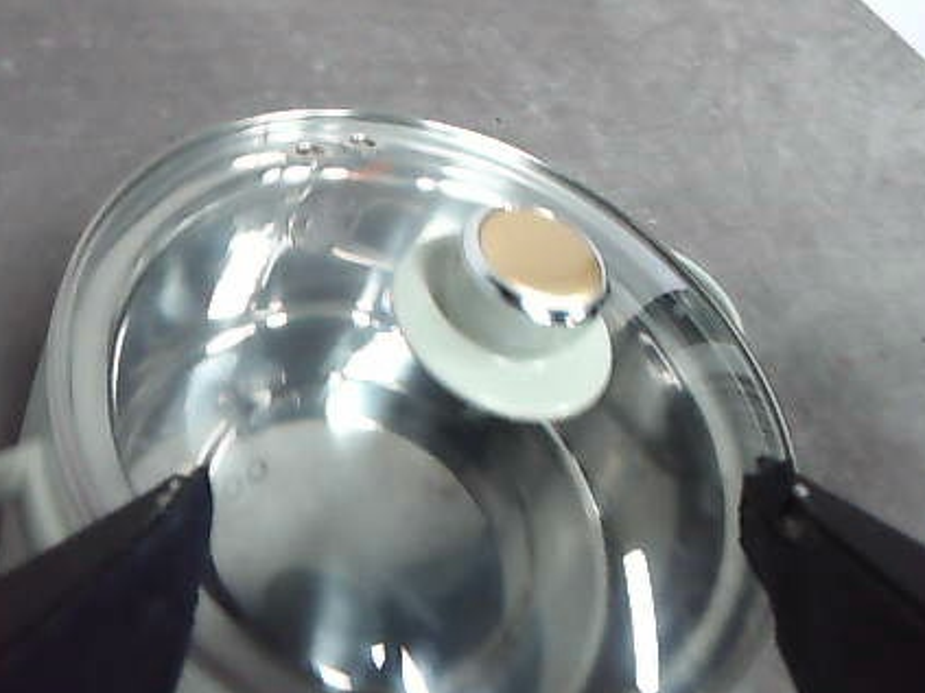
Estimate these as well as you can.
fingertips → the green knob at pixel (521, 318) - 5.3in
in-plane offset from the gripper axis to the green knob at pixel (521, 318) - right by 0.4in / down by 1.1in
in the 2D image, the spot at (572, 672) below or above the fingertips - below
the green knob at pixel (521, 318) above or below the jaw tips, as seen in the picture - above
